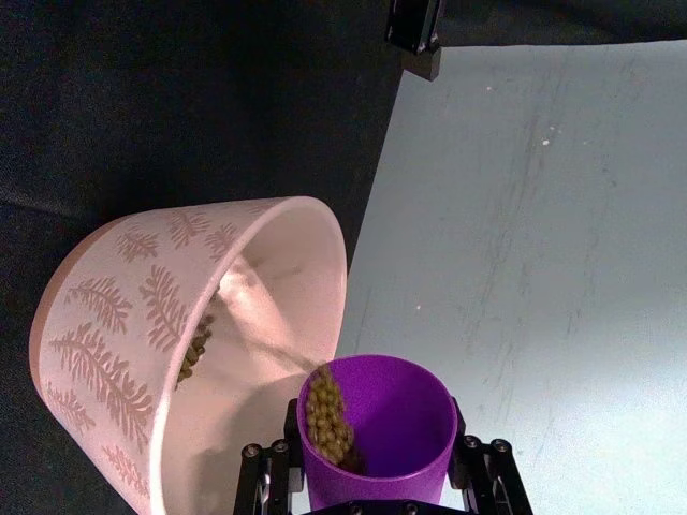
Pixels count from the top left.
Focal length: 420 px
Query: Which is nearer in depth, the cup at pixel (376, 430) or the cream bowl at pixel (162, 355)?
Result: The cream bowl.
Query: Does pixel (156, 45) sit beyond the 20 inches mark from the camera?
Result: No.
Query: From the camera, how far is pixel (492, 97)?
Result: 29.3 inches.
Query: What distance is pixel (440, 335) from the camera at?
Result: 28.0 inches.
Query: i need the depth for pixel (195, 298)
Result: 4.5 inches.
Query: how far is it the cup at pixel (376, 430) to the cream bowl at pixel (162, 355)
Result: 3.7 inches.
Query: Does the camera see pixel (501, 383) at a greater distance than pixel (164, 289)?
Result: Yes.
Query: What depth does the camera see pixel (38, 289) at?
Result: 6.0 inches.
